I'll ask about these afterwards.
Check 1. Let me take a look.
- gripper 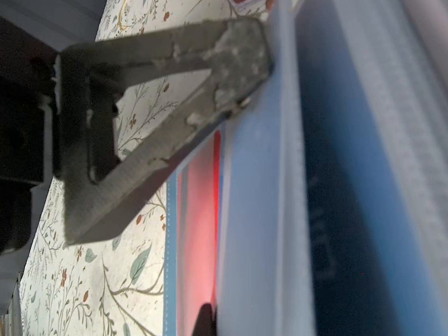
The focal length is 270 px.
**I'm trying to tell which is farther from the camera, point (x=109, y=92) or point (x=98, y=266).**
Point (x=98, y=266)

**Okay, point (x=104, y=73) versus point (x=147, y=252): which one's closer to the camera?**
Point (x=104, y=73)

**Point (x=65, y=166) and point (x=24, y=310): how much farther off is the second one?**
12.3 inches

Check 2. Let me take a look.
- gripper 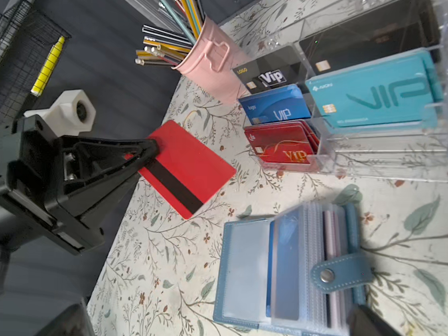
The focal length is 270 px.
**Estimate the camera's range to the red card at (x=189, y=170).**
8.3 inches

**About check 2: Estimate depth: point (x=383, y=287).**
8.1 inches

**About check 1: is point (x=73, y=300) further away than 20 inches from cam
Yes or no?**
No

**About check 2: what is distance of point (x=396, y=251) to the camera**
8.2 inches

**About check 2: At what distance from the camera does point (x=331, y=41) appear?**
8.5 inches

